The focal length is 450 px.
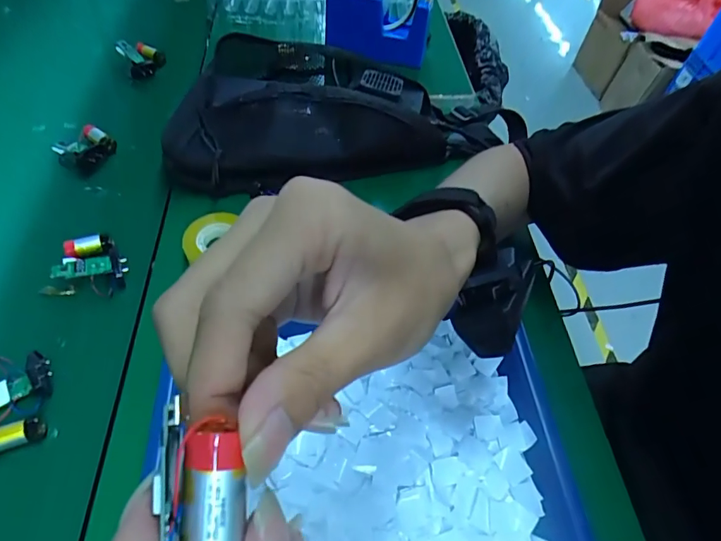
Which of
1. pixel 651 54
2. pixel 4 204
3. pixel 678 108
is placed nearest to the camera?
pixel 678 108

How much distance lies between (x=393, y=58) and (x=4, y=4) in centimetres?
52.3

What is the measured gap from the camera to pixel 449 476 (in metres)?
0.280

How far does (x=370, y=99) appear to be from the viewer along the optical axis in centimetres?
42.8

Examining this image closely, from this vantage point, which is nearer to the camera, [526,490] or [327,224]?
[327,224]

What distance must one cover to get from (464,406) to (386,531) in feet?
0.314

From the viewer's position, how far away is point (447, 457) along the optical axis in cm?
28.5

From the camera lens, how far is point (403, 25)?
580 mm

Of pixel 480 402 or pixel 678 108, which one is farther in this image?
pixel 480 402

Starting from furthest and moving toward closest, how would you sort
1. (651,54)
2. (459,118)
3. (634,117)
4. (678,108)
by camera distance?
(651,54), (459,118), (634,117), (678,108)

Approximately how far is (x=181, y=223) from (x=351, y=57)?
238 mm

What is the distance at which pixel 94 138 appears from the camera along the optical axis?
461mm

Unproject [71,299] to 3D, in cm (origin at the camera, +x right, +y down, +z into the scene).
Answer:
(-23.8, 2.4, 36.1)

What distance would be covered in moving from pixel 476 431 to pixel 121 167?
42.2 centimetres

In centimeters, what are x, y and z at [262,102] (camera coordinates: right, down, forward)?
(-9.4, -16.1, 42.8)

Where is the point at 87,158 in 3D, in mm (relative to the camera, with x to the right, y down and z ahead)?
(-269, -111, 434)

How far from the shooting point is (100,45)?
525 millimetres

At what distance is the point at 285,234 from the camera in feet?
0.432

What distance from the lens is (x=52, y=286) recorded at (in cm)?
36.0

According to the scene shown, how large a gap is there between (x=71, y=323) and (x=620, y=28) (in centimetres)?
249.4

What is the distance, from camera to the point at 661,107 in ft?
0.888

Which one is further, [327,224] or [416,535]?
[416,535]

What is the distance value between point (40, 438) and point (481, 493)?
290 mm
